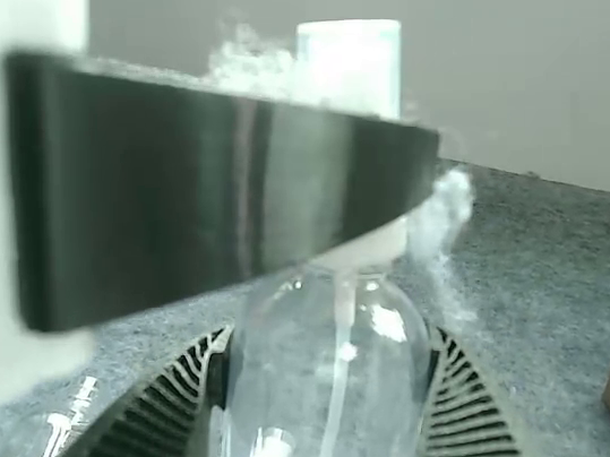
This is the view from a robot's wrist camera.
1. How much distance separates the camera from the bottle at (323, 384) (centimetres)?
10.7 centimetres
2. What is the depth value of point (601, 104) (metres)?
0.394 metres
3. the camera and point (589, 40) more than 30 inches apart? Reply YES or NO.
NO
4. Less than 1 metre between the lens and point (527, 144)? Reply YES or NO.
YES
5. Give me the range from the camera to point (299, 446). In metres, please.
0.110 metres
